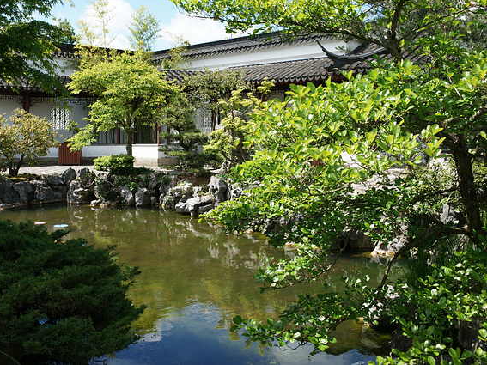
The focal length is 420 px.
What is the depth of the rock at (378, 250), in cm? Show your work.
Opposite edges: (371, 251), (386, 251)
True size ~ 26.3 cm
Size in the image = 386 - 371 = 15 px
Distance from the camera = focal length * true size / size in the image = 420 * 26.3 / 15 = 736.4 cm
